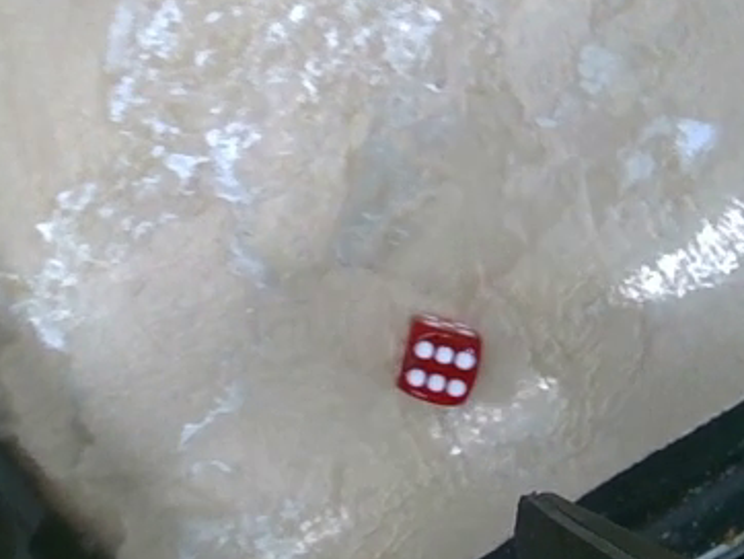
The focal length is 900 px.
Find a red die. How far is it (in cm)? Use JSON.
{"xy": [440, 358], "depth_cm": 20.6}
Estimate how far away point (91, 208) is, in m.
0.23
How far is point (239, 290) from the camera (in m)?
0.23
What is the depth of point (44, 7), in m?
0.22
